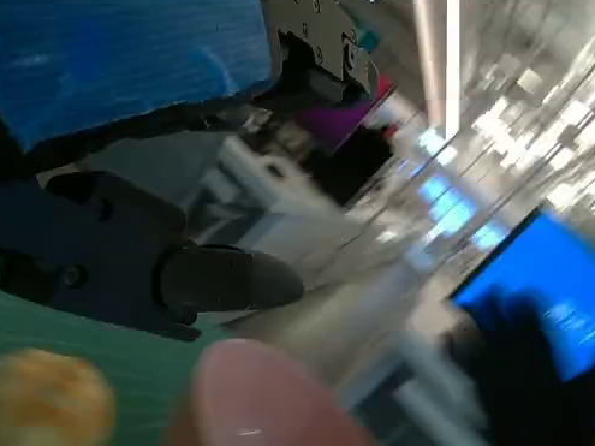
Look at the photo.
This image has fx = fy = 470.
Report the depth value at the surface at 64,331.
About 37 cm.
Report the depth value at the surface at 325,251.
About 248 cm.
Report the depth value at the surface at 314,357.
About 235 cm.
Report the depth value at the surface at 122,440.
About 34 cm.
Report the depth value at the surface at 521,260.
About 122 cm.
Report the depth value at the surface at 315,235.
About 204 cm.
If I'm looking through this camera, how far away is the surface at 447,263?
About 448 cm.
